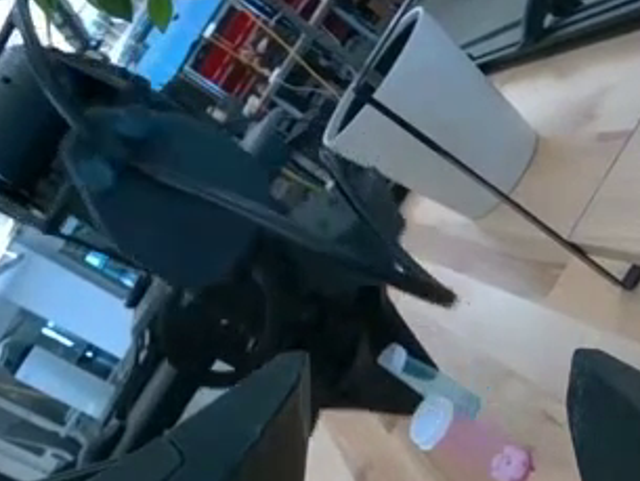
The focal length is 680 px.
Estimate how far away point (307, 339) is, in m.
0.349
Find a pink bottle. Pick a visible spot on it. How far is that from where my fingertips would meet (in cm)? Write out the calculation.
Where the fingertips would meet: pixel (446, 383), depth ≈ 10.9 cm
Pink bottle: pixel (450, 435), depth ≈ 33.4 cm
Forward = object depth - fingertip depth = 33.4 - 10.9 = 22.5 cm
Right of the fingertips ≈ 2.4 cm
Down from the fingertips ≈ 6.4 cm
Distance = sqrt(forward^2 + right^2 + down^2) = sqrt(22.5^2 + 2.4^2 + 6.4^2) = 23.5 cm
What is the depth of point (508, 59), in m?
0.731
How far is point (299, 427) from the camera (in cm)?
9.7
